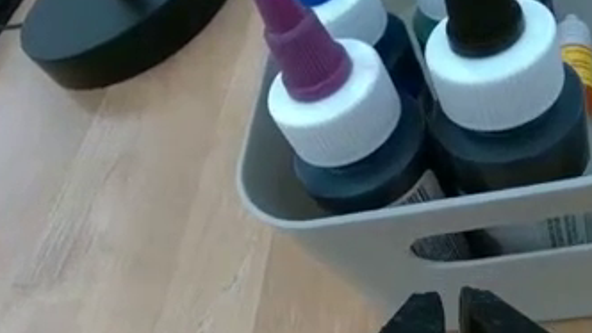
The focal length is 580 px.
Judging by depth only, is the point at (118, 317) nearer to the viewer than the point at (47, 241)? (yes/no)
yes
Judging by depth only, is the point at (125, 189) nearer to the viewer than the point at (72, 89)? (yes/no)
yes
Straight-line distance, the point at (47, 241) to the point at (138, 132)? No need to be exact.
3 inches
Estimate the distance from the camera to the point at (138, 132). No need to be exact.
13 inches
